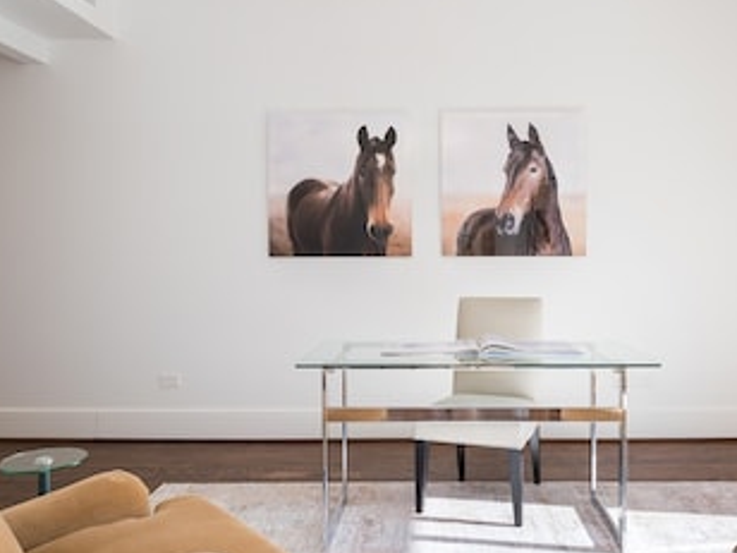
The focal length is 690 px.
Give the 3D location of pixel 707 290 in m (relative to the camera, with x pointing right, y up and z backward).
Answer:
(2.27, -0.09, -4.41)

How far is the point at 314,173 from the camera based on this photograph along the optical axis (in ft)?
15.3

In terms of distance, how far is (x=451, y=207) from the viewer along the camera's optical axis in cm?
457

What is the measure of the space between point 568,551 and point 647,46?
324 centimetres

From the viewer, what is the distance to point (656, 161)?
14.5 ft

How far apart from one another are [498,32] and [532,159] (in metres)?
0.88

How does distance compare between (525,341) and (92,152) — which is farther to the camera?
(92,152)

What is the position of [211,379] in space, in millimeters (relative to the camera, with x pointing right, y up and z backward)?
(-1023, -681, -4828)

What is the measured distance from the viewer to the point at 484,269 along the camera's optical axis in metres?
4.58

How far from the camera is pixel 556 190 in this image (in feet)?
14.7

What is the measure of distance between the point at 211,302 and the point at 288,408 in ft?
2.87

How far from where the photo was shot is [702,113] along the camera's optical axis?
14.4ft

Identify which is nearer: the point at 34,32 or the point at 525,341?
the point at 525,341

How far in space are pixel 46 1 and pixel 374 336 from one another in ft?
9.04

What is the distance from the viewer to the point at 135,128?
15.8 ft

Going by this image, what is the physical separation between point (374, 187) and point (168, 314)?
64.2 inches

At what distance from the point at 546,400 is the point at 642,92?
2.15 meters

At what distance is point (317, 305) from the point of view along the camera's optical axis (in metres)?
4.73

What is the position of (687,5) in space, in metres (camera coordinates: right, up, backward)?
(2.13, 1.80, -4.33)

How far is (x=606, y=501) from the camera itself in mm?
3381
